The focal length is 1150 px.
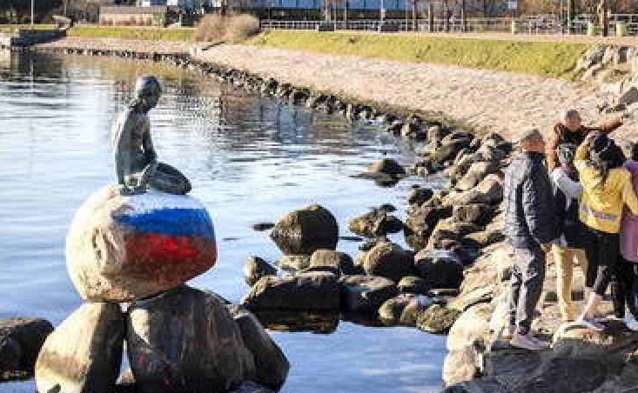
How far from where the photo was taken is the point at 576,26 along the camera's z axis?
5983cm

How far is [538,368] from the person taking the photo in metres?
11.1

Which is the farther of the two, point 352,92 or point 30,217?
point 352,92

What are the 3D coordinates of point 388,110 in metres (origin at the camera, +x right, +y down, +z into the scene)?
(2.97, -3.66, 49.20)

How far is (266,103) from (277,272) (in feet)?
126

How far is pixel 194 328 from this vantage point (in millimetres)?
11830

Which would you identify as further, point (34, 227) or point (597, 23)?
point (597, 23)

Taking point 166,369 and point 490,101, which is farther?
point 490,101

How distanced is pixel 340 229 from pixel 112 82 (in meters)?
52.2

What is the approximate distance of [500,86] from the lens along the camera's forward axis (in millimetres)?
45399

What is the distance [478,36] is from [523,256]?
1915 inches

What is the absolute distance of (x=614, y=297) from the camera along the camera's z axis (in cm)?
1154

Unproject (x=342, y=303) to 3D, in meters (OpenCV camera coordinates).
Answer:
(0.33, 1.50, 16.21)

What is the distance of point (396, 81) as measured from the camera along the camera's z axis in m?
56.6

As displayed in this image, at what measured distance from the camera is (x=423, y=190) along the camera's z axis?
26081 millimetres

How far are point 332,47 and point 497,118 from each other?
1410 inches

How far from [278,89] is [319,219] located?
41.9m

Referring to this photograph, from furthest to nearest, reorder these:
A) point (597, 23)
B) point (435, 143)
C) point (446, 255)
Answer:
point (597, 23) > point (435, 143) > point (446, 255)

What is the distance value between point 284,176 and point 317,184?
6.15 ft

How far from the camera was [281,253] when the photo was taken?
20.3m

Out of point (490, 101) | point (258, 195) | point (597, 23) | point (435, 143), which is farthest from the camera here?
point (597, 23)

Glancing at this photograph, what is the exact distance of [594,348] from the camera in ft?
36.4

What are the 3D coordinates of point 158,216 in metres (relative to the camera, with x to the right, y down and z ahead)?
(-1.63, 0.21, 11.88)
